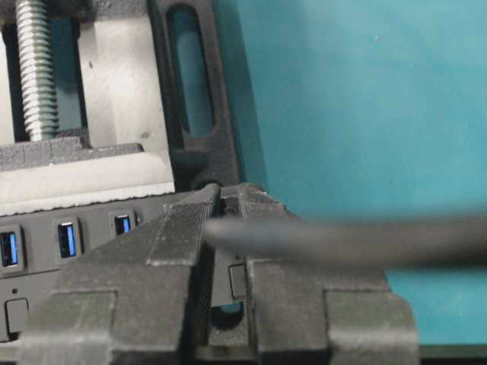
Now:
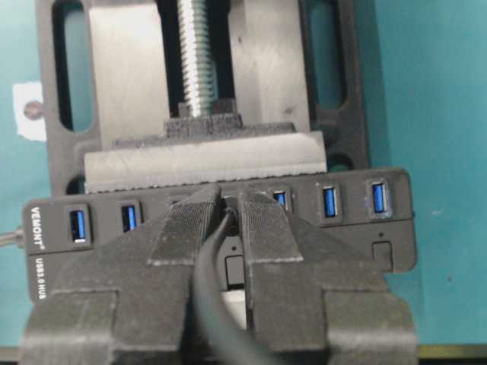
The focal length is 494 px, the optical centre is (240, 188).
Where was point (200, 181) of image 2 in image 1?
[34, 209]
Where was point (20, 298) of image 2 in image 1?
out of view
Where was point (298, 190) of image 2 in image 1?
[144, 213]
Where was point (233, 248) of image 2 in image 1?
hidden
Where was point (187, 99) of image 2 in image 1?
[27, 124]
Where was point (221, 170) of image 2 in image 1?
[57, 196]
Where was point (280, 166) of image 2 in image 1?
[124, 188]
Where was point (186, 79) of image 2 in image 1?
[25, 103]
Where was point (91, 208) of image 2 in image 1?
out of view
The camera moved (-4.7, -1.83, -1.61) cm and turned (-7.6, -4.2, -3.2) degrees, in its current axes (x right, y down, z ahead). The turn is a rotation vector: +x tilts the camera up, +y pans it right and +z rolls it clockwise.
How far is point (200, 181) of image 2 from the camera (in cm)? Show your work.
In image 1: (34, 209)
Lens distortion: small
Without the rotation = (34, 209) rotated by (7.6, 4.2, 3.2) degrees = (75, 133)
Parallax in x = 75 - 200 = -125 px
Pixels from centre = 75 - 240 = -165 px
Depth = (focal length * move right - pixels from centre * move ahead) / parallax = (494 * (-4.7) - (-165) * (-1.61)) / (-125) = (-2321.8 - 265.65) / (-125) = -2587.45 / (-125) = 20.7 cm
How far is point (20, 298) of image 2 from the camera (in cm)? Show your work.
In image 1: out of view, so can't triangulate
Estimated depth ~ 26.1 cm
